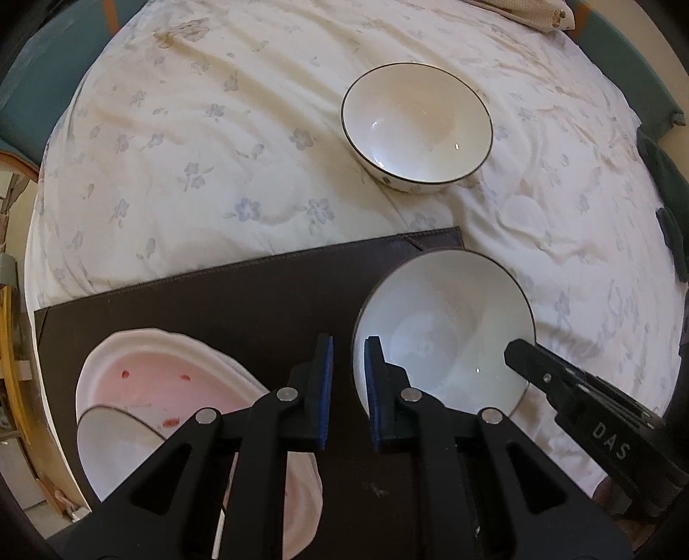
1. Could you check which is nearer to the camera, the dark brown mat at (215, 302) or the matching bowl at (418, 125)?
The dark brown mat
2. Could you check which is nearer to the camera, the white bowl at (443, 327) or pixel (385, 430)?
Pixel (385, 430)
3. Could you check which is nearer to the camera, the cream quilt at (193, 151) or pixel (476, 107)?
Pixel (476, 107)
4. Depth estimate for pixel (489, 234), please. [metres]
About 0.18 metres
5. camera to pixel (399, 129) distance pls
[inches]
About 8 inches
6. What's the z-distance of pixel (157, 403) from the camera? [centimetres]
About 14 centimetres
